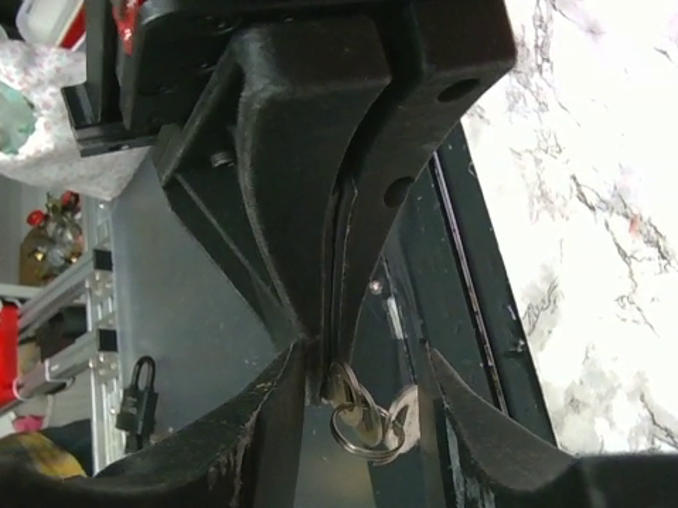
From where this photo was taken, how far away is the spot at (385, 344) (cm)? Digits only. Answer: 45.1
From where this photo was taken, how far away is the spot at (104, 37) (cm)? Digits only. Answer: 10.7
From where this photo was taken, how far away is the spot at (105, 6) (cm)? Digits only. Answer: 9.8
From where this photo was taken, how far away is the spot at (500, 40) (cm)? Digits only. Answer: 9.3
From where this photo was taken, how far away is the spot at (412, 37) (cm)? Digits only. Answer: 8.9
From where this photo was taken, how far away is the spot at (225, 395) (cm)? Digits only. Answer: 58.0
